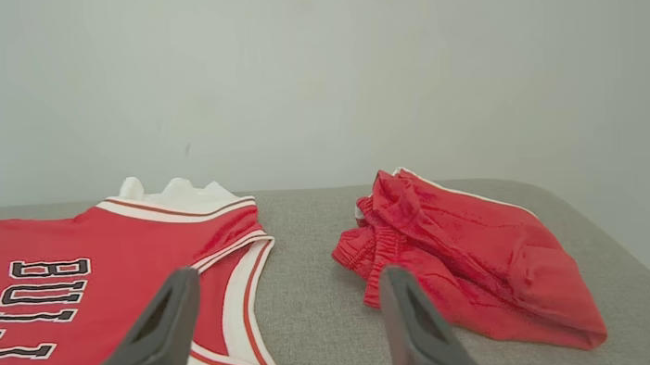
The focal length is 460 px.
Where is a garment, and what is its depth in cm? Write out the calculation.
Location: (487, 259)
Edges: (356, 228), (594, 304)
Span in pixels = √((594 - 356)² + (304 - 228)²) = 250 px
Actual span ≈ 16.0 cm
Distance = focal length · actual span / span in pixels = 460 · 16.0 / 250 = 29.4 cm
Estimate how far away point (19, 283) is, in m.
0.336
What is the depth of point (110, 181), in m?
0.634
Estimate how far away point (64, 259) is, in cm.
36.4
